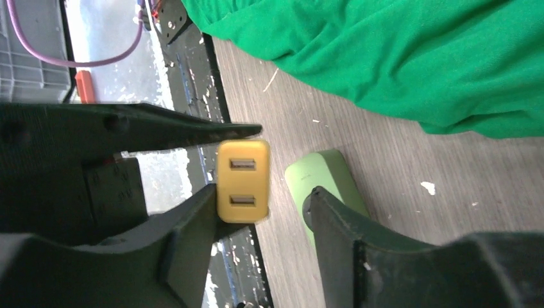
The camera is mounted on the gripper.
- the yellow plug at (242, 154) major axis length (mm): 42
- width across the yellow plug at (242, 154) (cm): 2.6
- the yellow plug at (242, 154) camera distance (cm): 13.5
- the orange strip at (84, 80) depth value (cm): 67.2
